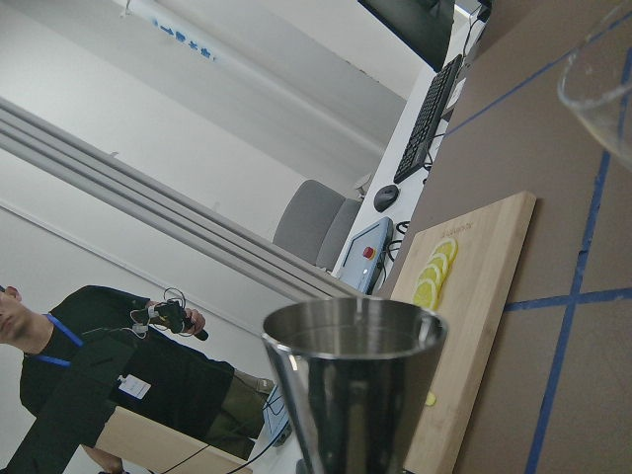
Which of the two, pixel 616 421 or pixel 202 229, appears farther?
pixel 202 229

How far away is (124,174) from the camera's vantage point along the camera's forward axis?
0.67 m

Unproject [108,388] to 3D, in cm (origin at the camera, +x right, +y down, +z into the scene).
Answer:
(-52.2, 37.3, 115.1)

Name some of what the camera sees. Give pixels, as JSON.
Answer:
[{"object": "jigger", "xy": [354, 385]}]

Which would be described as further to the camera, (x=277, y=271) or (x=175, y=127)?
(x=175, y=127)

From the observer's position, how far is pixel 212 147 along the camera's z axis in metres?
2.79

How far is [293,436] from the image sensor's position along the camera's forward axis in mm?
1089

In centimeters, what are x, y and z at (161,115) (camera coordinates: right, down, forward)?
(-92.0, -74.1, 272.7)

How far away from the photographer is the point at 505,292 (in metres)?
0.49

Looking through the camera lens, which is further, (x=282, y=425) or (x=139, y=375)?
(x=139, y=375)

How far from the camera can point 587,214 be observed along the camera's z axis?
44.3 cm

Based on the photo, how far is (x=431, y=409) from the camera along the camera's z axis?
1.558ft

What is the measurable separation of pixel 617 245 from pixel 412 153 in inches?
38.38

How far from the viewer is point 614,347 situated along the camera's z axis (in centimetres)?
34.5

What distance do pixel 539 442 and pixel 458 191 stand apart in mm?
435

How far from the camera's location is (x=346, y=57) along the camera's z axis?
2.41 m

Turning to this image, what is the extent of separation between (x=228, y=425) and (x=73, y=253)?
141.4cm

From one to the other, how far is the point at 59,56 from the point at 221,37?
0.94 meters
